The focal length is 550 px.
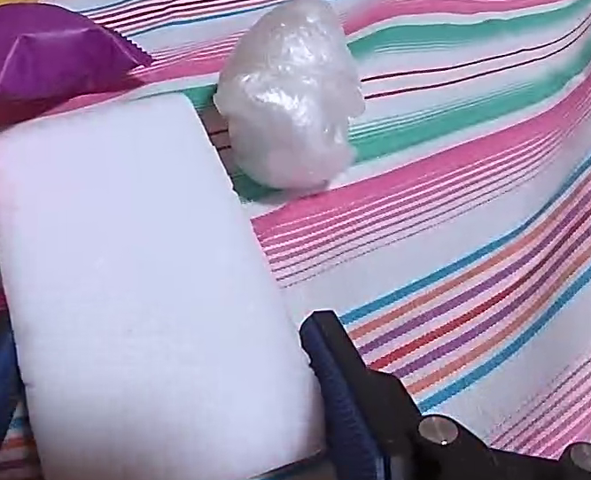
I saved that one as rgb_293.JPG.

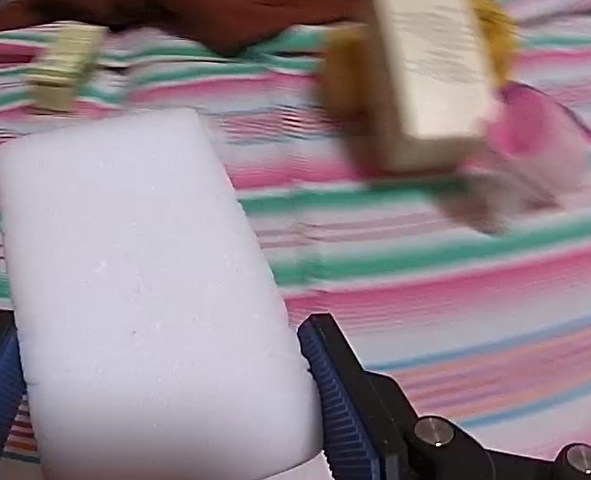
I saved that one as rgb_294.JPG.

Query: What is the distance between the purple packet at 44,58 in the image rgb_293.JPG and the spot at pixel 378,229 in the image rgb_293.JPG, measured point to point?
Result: 119 mm
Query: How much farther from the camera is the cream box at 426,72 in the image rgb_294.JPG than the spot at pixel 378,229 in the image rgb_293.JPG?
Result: 91 mm
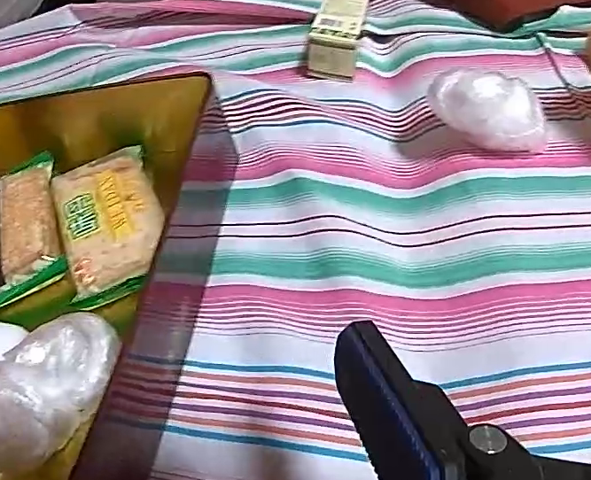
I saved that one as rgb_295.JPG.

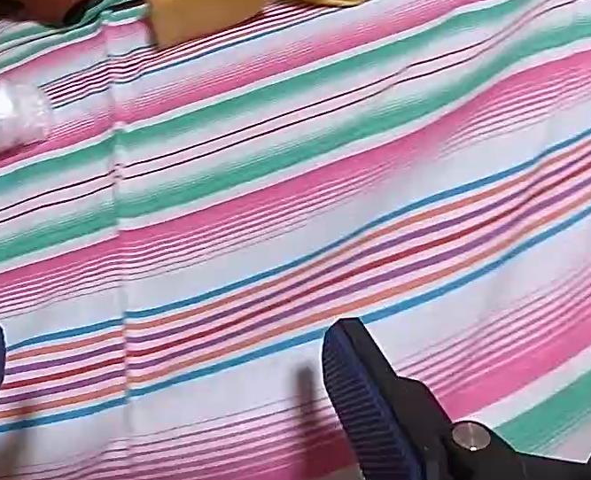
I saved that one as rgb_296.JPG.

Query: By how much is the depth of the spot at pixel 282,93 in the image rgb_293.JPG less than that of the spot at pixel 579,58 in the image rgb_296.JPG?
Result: 70 mm
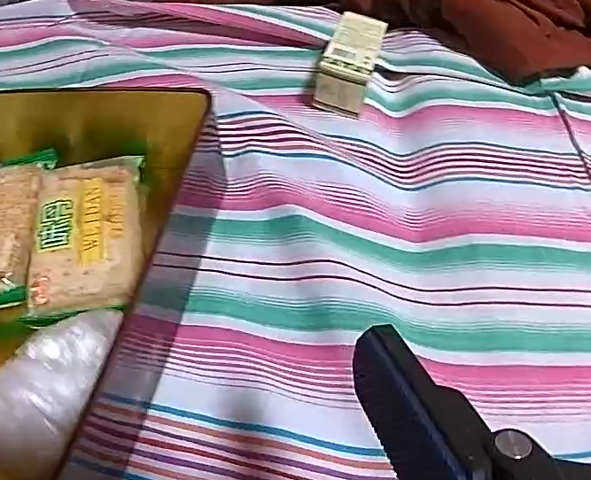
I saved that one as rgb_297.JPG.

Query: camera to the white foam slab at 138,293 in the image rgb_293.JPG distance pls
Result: 109 mm
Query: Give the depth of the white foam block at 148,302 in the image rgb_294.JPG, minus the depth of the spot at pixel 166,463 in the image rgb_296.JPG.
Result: -33 mm
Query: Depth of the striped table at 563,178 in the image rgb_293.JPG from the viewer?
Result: 171 mm
